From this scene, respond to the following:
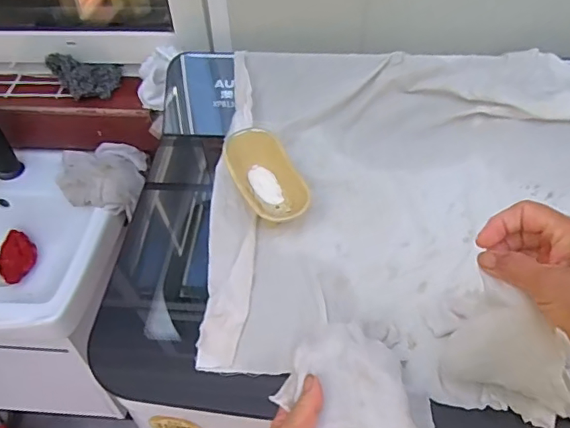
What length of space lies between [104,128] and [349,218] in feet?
1.701

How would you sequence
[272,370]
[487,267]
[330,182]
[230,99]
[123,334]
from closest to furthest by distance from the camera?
[487,267] < [272,370] < [123,334] < [330,182] < [230,99]

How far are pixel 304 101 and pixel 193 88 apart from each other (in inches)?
6.62

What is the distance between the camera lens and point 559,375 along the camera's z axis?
0.432 meters

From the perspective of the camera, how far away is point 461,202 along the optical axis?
656mm

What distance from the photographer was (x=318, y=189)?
678 mm

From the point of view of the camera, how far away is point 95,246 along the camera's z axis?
2.856ft

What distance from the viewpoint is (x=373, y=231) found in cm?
63.5

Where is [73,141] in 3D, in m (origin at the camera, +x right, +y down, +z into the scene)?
(-0.398, -0.137, 0.975)

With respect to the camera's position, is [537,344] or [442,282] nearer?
[537,344]

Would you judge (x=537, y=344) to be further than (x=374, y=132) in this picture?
No

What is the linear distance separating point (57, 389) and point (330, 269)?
39.48 inches

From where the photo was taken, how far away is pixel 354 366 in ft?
1.408

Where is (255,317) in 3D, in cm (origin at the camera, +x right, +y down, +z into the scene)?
(-3.2, 11.2, 56.1)

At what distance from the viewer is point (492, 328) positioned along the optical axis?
1.362 feet

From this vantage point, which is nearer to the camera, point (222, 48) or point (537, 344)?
point (537, 344)

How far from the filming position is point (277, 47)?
0.808m

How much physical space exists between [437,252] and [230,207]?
0.263 meters

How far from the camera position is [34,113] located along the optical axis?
3.118ft

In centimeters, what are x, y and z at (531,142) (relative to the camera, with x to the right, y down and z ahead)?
(33.9, -9.8, 70.5)

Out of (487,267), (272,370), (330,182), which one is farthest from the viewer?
(330,182)

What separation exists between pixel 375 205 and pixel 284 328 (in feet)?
0.681

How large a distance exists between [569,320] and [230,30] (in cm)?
63.8
